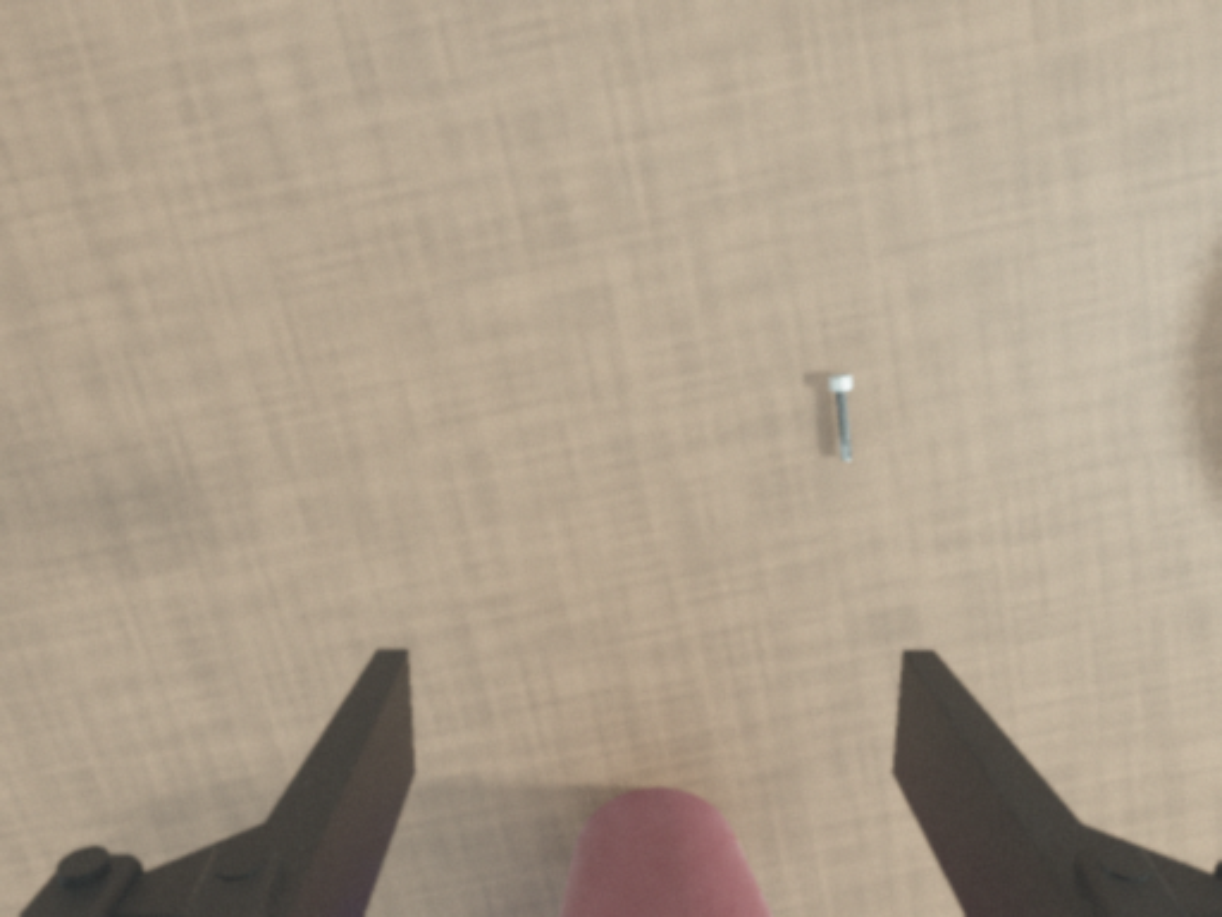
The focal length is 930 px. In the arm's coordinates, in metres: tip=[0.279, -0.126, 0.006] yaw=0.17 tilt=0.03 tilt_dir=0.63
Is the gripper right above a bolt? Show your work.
Bolt: at (841, 404)
Going straight down, the gripper lands at: (628, 526)
Error right in the image ≈ 0.051 m
Error up in the image ≈ 0.032 m
Image right, in the arm's axes = (cos(yaw), sin(yaw)) = (cos(0.17), sin(0.17)) = (0.986, 0.169)
Image up, in the arm's axes = (-sin(yaw), cos(yaw)) = (-0.169, 0.986)
Move = error right × image right + error up × image up = 0.051 × (0.986, 0.169) + 0.032 × (-0.169, 0.986) = (0.045, 0.040) m
New position = tip + move = (0.279, -0.126) + (0.045, 0.040) = (0.324, -0.086) m
Length of the move = √(0.045² + 0.040²) = 0.060 m
Lined up (within 0.02 m)? 0.060 ≥ 0.02, so no
